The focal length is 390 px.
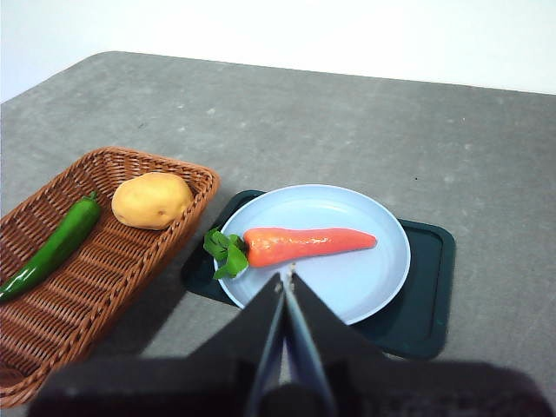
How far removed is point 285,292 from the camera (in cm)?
11.1

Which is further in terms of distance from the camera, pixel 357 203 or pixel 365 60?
pixel 365 60

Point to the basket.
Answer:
[79, 322]

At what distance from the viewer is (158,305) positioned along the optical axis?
1.296 feet

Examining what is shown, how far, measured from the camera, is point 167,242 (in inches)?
14.69

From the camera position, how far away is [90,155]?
19.32 inches

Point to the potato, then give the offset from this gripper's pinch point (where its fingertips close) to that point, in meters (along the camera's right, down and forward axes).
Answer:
[152,200], offset (-0.142, -0.037, 0.294)

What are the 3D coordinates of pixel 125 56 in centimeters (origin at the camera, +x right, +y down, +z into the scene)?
(-36.5, -34.5, 90.3)

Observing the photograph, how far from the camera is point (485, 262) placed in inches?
15.96

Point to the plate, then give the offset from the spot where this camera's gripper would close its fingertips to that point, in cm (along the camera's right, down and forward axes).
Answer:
(365, 278), offset (7.9, 4.2, 26.8)

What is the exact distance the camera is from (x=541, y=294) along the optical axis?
37.3 centimetres

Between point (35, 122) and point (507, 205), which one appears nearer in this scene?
point (507, 205)

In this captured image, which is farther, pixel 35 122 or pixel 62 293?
pixel 35 122

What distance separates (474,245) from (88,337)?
381 millimetres

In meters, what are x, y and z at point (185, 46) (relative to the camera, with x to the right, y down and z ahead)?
(-0.216, -0.350, 0.856)

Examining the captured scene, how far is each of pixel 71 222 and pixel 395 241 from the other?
0.347 meters

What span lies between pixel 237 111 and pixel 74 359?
480 millimetres

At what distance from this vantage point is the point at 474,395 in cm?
5.2

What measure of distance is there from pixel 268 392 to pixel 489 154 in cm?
54.9

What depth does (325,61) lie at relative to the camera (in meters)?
0.759

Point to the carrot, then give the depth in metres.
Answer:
(304, 244), 0.398 metres
